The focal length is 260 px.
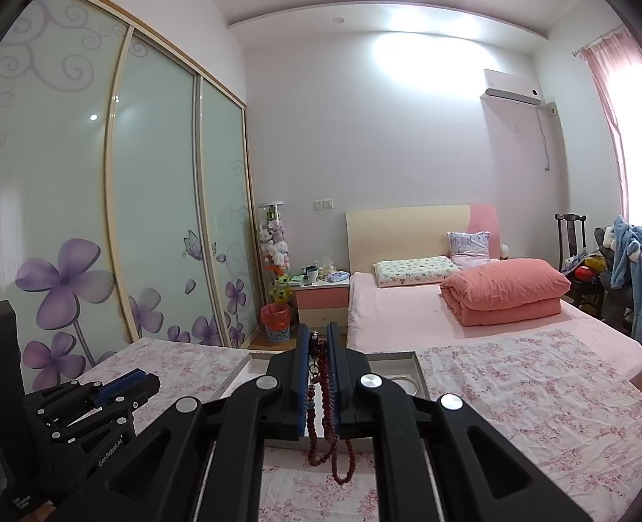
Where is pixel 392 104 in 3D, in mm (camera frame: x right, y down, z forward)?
(686, -1496, 2106)

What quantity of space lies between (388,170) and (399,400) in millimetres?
2401

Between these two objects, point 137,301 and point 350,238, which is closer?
point 137,301

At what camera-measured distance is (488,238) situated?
2.07m

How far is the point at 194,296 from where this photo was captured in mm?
1488

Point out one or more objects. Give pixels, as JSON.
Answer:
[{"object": "red bead necklace", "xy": [325, 397]}]

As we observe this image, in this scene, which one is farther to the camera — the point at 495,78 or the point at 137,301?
the point at 495,78

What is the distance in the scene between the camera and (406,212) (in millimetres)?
2215

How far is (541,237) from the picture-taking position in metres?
2.06

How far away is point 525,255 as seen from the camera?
213.0cm

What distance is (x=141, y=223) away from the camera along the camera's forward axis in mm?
1062

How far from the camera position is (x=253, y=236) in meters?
2.43

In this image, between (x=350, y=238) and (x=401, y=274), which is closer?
(x=401, y=274)

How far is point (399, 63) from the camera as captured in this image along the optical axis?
2000 mm

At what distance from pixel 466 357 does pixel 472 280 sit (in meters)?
0.90

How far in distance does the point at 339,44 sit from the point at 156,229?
250.8 cm

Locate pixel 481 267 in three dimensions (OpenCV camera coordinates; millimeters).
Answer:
(920, 36, 1300)

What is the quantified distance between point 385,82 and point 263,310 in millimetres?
2456
